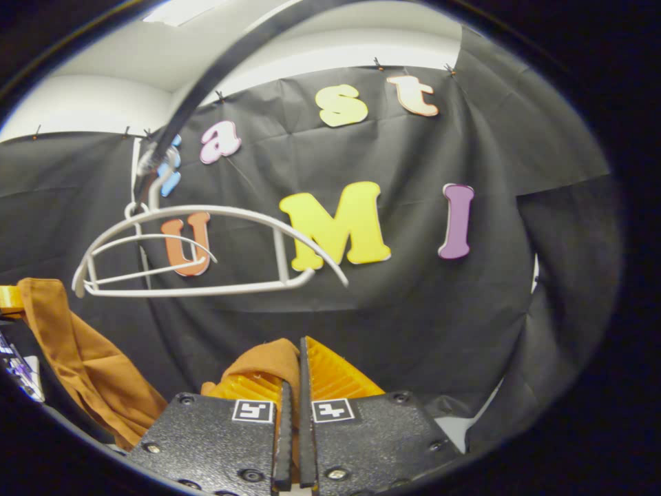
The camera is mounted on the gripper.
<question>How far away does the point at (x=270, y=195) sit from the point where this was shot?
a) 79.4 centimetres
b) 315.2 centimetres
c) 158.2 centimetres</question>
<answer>a</answer>
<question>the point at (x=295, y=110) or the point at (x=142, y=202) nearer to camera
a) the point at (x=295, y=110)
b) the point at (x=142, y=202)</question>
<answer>b</answer>
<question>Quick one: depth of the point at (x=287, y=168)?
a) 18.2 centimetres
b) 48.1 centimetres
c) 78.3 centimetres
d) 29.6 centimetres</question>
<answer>c</answer>
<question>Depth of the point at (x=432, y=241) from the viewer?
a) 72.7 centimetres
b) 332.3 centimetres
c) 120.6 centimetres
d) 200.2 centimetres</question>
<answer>a</answer>
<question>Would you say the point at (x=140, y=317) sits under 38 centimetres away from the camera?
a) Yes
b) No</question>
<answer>b</answer>
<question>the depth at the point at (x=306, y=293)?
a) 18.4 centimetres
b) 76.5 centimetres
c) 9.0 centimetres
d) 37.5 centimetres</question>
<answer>b</answer>
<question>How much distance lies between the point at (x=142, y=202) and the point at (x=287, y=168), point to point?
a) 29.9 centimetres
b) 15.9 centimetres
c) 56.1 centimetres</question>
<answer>c</answer>
